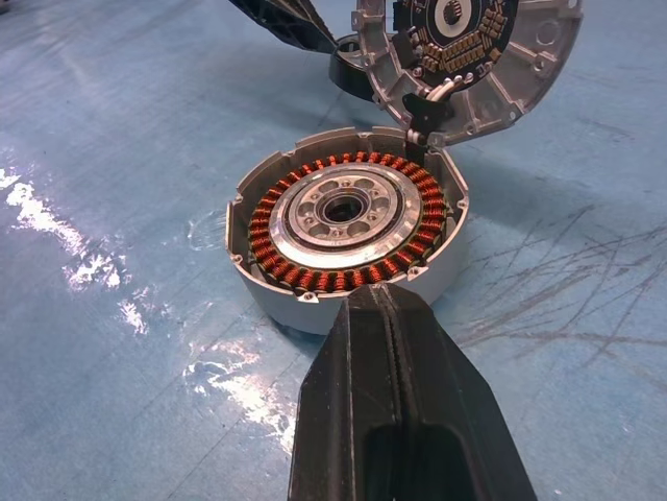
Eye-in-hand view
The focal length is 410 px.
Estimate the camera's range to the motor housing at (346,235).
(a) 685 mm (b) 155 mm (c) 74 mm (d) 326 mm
(b)

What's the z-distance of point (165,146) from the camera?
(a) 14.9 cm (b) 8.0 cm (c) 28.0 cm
(c)

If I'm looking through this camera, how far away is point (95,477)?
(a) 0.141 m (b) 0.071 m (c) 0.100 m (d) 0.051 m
(a)

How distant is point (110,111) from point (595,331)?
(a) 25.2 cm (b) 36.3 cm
(b)

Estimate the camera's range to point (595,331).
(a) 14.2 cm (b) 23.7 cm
(a)

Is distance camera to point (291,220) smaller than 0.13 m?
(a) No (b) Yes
(a)

